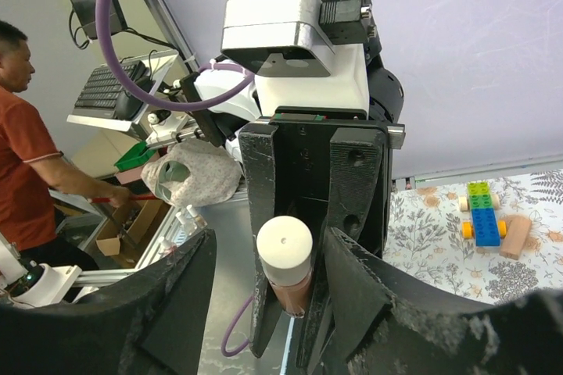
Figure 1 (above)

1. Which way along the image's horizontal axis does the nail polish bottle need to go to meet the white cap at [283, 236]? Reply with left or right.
Right
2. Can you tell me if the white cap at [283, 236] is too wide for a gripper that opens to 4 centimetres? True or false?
False
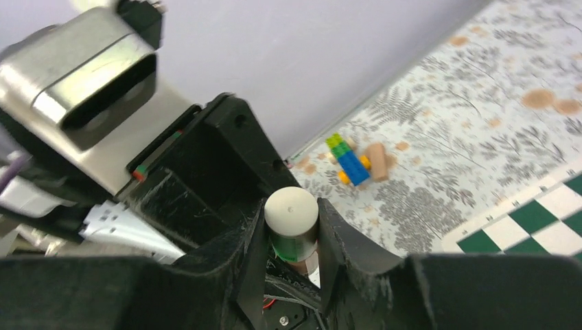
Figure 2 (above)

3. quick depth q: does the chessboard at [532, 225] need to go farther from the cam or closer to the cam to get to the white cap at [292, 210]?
Closer
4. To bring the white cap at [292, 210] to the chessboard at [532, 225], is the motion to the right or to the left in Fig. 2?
Right
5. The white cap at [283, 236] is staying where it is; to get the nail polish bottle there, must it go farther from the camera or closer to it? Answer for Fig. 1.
Closer
